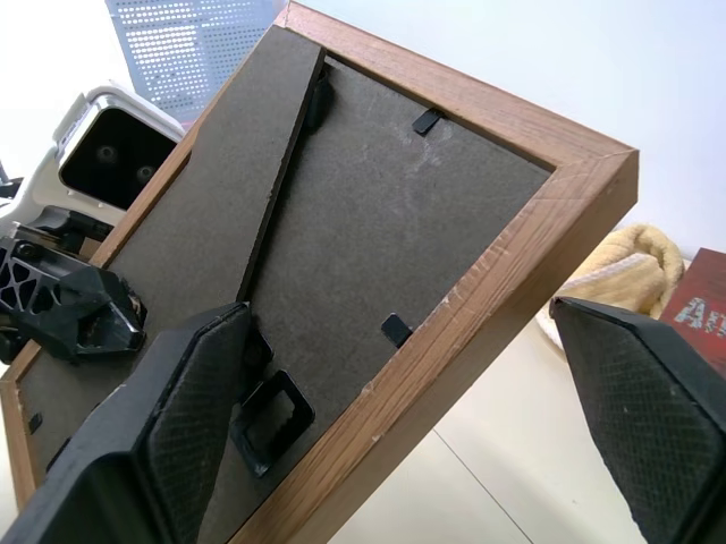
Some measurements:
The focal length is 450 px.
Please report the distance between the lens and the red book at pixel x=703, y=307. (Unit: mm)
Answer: It's 329 mm away.
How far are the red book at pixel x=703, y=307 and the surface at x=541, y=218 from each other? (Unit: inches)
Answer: It's about 13.3 in.
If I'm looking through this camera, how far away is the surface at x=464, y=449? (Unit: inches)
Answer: Around 12.3 in.
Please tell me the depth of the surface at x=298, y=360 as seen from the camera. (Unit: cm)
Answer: 10.0 cm from the camera.
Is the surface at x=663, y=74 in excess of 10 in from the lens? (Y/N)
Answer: Y
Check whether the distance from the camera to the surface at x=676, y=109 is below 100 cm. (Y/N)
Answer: Y
